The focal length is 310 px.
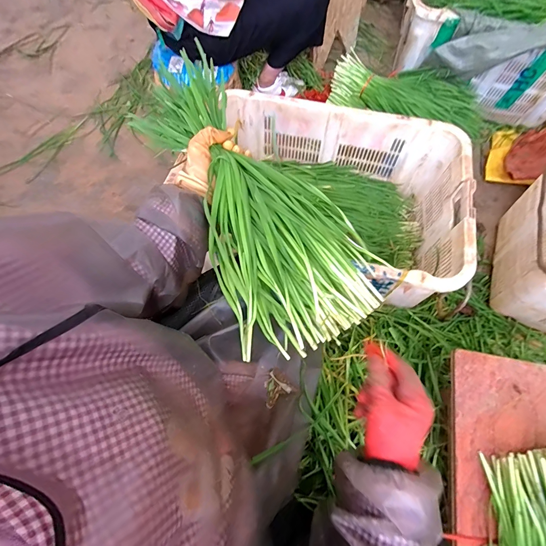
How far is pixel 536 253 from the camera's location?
0.78 metres

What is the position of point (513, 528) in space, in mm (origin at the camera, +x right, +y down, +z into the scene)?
(322, 342, 412)

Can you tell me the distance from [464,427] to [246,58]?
1.30m

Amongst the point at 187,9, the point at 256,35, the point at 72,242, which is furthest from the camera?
the point at 256,35

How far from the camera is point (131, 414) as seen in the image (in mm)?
235

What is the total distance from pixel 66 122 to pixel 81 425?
1436 millimetres

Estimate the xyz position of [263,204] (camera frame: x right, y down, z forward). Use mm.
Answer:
(-12, -88, 397)

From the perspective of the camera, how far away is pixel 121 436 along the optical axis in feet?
0.72

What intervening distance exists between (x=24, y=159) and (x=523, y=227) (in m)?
1.72

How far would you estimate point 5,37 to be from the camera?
1445mm

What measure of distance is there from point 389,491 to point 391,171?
864 millimetres

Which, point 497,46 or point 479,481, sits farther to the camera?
point 497,46

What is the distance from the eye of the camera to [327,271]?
1.348 feet

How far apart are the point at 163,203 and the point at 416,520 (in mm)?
440

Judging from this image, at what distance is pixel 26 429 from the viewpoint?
0.18 m

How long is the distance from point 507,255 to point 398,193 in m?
0.37

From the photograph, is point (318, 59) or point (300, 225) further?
point (318, 59)

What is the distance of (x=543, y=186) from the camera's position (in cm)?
86.1

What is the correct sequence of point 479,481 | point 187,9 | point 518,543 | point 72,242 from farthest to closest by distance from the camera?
point 187,9
point 479,481
point 518,543
point 72,242

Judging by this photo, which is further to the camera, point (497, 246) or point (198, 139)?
point (497, 246)

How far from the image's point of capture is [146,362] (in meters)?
0.28

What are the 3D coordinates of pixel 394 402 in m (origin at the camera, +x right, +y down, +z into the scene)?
(0.130, 0.139, 0.329)

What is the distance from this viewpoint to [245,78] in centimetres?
122.5
